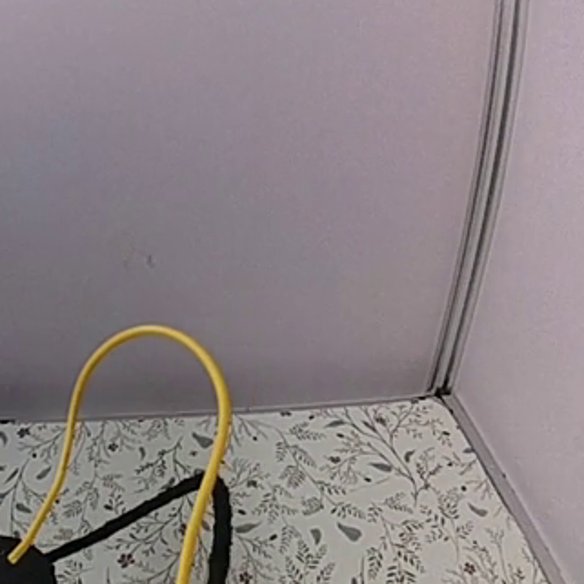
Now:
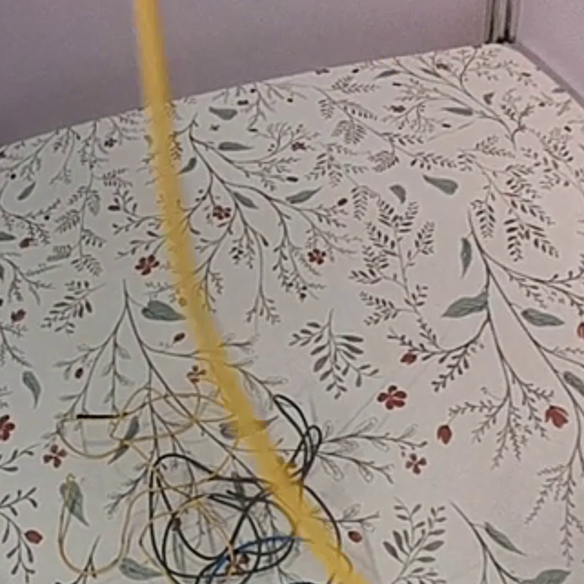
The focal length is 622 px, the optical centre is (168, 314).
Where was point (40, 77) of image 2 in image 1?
[67, 371]
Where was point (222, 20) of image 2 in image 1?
[217, 357]
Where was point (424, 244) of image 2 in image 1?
[323, 580]
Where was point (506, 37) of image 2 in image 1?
[444, 387]
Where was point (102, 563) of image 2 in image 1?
out of view
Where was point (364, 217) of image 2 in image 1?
[286, 552]
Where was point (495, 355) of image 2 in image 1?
out of view
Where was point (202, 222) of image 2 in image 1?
[170, 535]
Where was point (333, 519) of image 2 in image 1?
out of view
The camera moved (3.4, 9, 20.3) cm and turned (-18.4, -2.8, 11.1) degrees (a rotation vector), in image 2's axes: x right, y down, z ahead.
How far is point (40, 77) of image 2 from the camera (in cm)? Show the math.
Same point in image 1: (67, 371)
Lens distortion: too large to triangulate
Estimated depth ≈ 64.9 cm
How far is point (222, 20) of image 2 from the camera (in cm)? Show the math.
Same point in image 1: (217, 357)
Lens distortion: too large to triangulate
Estimated depth ≈ 62.2 cm
